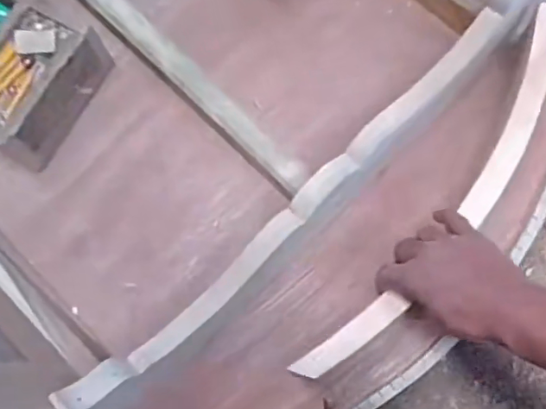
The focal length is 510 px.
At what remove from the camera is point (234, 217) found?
0.65 m

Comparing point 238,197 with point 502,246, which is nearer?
point 502,246

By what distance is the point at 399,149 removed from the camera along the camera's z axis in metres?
0.61

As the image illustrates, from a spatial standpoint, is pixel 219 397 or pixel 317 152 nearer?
pixel 219 397

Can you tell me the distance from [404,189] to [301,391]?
272mm

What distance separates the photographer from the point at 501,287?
39.3cm

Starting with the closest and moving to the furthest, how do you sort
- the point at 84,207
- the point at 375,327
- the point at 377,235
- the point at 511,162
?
the point at 375,327 → the point at 511,162 → the point at 377,235 → the point at 84,207

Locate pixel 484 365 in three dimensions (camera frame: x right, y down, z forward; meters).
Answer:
(0.273, 0.208, 0.613)

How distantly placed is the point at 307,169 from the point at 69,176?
31.8cm

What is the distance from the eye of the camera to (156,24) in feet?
2.36

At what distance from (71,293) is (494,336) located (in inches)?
19.32

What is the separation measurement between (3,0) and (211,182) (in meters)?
0.34

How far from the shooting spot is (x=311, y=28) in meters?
0.73

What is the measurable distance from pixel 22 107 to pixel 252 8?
0.32 m

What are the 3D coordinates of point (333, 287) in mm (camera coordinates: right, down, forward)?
(73, 101, 589)

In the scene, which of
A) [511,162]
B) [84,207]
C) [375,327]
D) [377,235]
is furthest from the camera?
[84,207]

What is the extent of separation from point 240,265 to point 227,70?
281 millimetres

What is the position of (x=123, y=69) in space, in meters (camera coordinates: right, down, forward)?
(-0.196, -0.171, 0.730)

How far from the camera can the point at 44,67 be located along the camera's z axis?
0.66m

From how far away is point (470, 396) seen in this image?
0.61 m

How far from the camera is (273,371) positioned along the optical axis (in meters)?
0.58

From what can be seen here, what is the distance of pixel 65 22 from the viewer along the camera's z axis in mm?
684

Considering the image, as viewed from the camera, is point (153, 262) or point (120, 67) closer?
point (153, 262)
